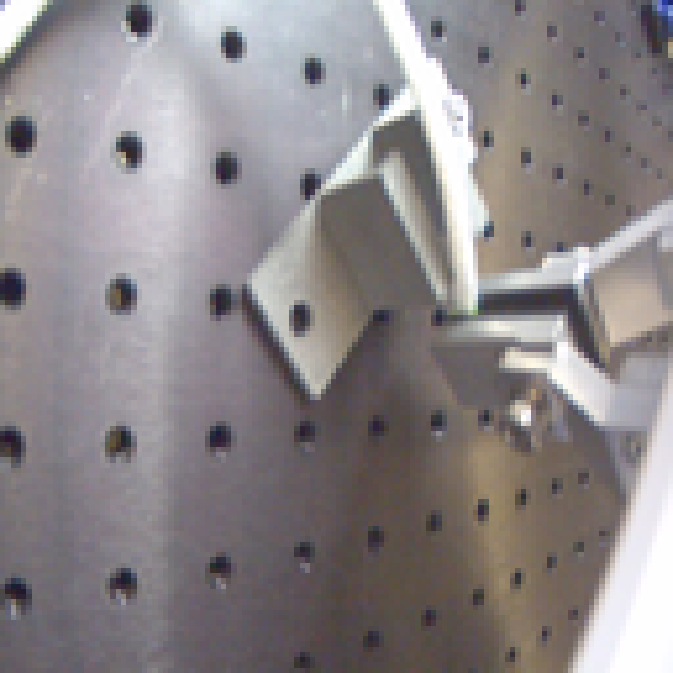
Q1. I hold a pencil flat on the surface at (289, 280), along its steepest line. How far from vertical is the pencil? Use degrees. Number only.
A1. 87

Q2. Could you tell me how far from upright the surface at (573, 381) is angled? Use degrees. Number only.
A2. 18

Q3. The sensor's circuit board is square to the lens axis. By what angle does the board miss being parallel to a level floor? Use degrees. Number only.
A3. 36

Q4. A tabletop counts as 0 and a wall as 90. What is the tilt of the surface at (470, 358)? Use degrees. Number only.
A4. 90

